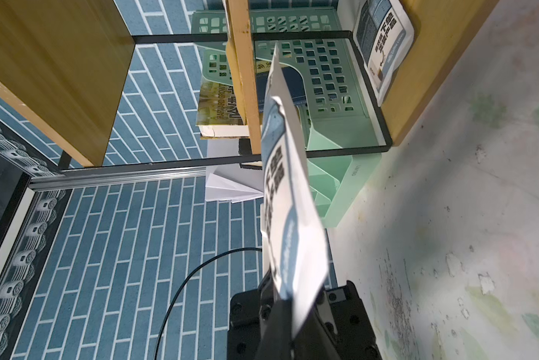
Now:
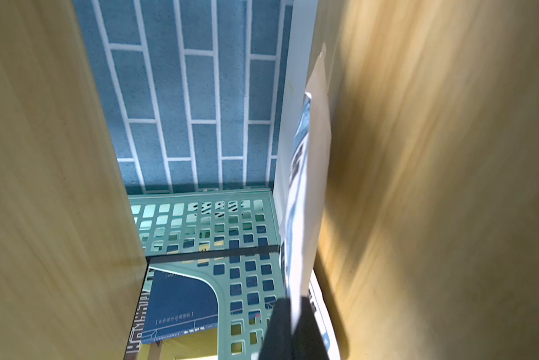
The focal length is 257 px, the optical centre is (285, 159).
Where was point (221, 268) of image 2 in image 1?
[301, 59]
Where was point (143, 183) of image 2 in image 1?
hidden
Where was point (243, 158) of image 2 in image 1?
out of view
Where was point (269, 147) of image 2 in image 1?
out of view
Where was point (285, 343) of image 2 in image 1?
on the gripper
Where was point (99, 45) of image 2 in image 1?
out of view
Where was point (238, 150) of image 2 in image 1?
out of view
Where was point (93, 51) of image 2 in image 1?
out of view
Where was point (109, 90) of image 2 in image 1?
out of view
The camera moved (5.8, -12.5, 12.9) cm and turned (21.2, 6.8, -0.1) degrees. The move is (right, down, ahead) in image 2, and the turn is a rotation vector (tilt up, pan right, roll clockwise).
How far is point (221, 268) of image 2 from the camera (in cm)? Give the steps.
Same point in image 1: (301, 59)
Lens distortion: small, but non-square pixels can throw off triangulation
Depth by eye ≈ 34.2 cm
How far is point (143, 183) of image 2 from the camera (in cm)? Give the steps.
Same point in image 1: hidden, so can't triangulate
Depth by eye ≈ 42.3 cm
